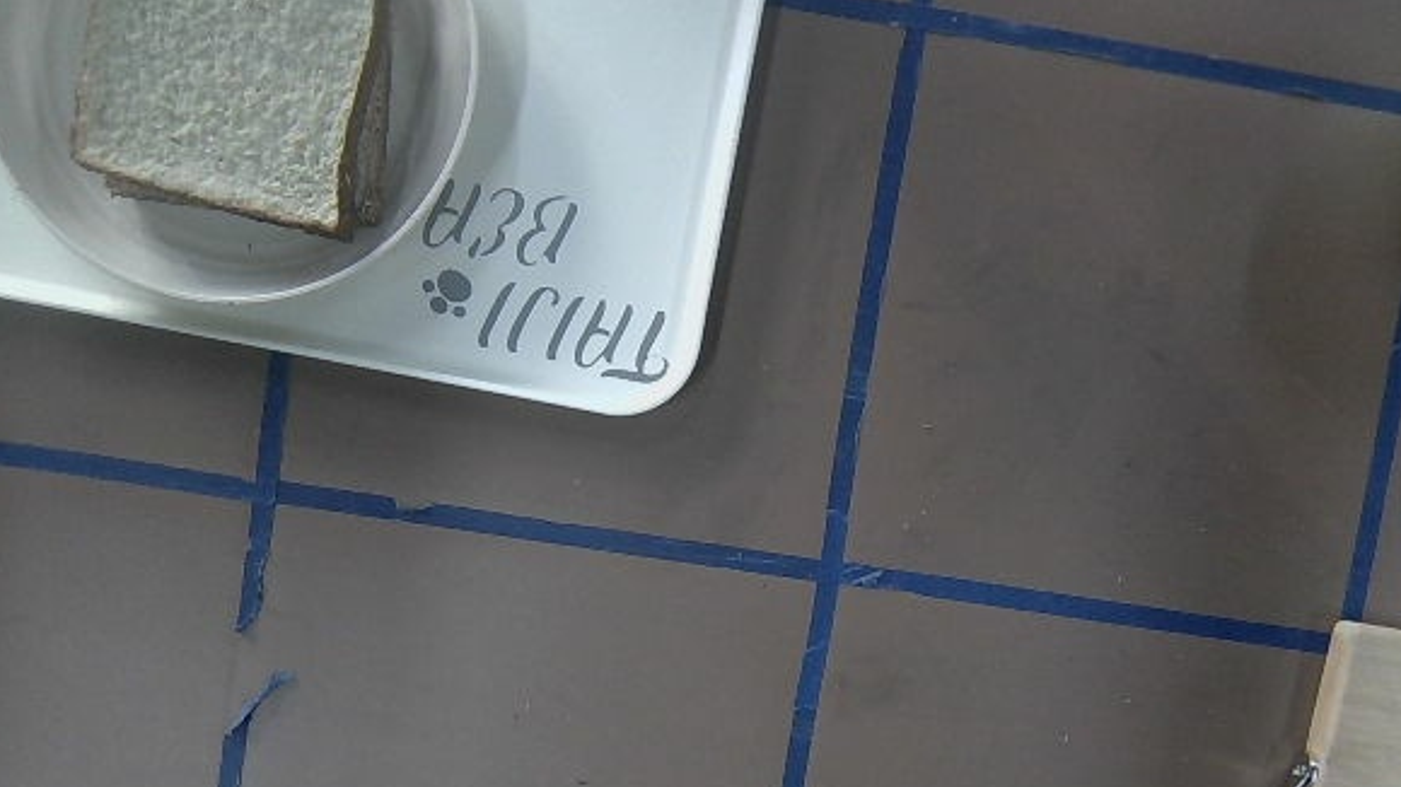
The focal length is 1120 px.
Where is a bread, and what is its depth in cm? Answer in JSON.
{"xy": [237, 68], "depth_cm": 42.6}
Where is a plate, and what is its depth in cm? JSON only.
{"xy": [194, 254], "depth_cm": 46.9}
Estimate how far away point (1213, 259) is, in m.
0.484
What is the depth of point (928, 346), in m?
0.483
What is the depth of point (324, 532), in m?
0.478
